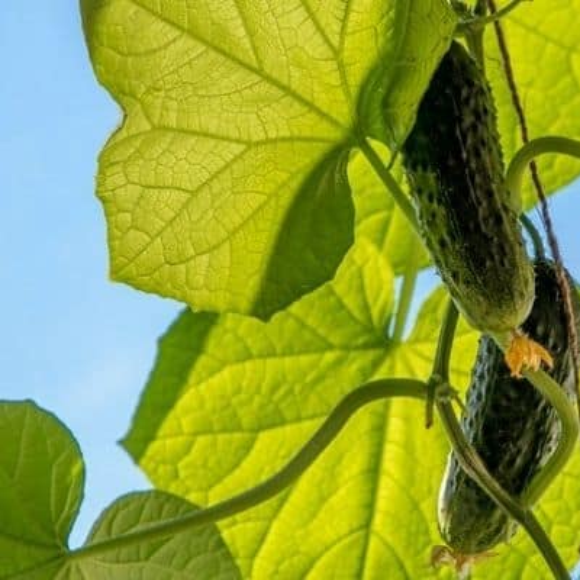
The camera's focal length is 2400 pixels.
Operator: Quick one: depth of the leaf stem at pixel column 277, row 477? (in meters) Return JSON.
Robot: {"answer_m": 0.963}
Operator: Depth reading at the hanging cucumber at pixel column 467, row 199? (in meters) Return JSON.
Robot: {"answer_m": 0.920}
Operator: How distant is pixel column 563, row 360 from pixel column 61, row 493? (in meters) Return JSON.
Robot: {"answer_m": 0.222}
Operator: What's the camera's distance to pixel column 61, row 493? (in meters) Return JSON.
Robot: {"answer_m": 1.023}
